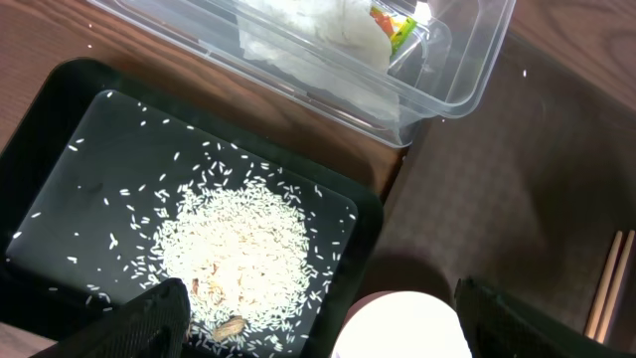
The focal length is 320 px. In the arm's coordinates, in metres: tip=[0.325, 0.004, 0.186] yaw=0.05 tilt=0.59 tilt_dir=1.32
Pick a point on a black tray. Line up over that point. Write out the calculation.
Black tray: pixel (52, 313)
Going straight down, the gripper lands at: (275, 240)
Offset right in the image ≈ -0.168 m
Offset up in the image ≈ -0.054 m
Image right, in the arm's axes = (cos(yaw), sin(yaw)) = (cos(0.05), sin(0.05)) = (0.999, 0.050)
Image up, in the arm's axes = (-sin(yaw), cos(yaw)) = (-0.050, 0.999)
Move = offset right * image right + offset up * image up = -0.168 * (0.999, 0.050) + (-0.054) * (-0.050, 0.999) = (-0.165, -0.062) m
Goal = tip + move = (0.325, 0.004) + (-0.165, -0.062) = (0.160, -0.058) m
Distance to move = sqrt((-0.165)^2 + (-0.062)^2) = 0.176 m
Already lined up (within 0.02 m)? 0.176 >= 0.02, so no
